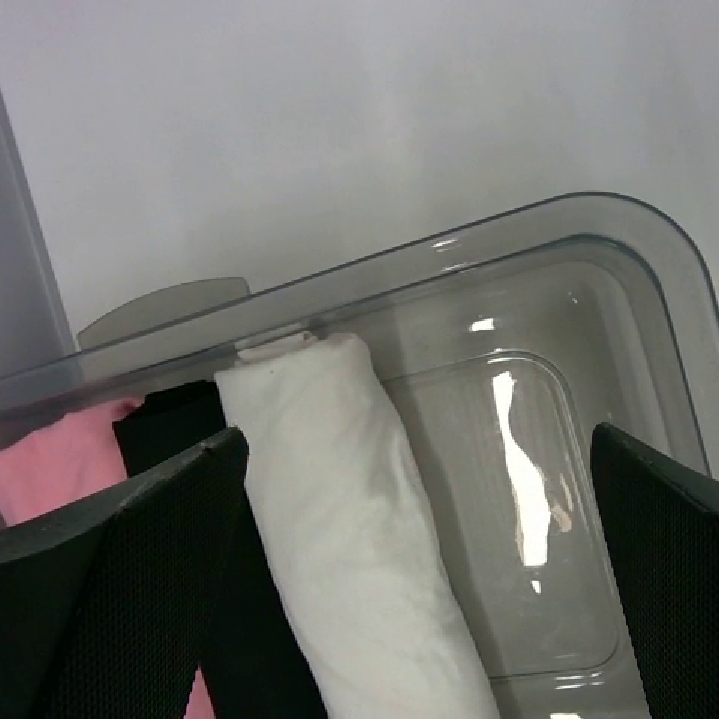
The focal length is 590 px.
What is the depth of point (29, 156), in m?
0.361
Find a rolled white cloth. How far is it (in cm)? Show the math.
Location: (351, 510)
Opposite edges: (270, 567), (432, 513)
Size in the image = sqrt((432 - 270)**2 + (567 - 513)**2) = 171 px
Real size ~ 8.9 cm
Distance from the camera = focal length * real size / size in the image = 590 * 8.9 / 171 = 30.7 cm
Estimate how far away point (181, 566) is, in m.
0.108
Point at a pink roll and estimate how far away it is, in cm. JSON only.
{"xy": [51, 463], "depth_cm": 34.2}
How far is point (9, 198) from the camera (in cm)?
41.2
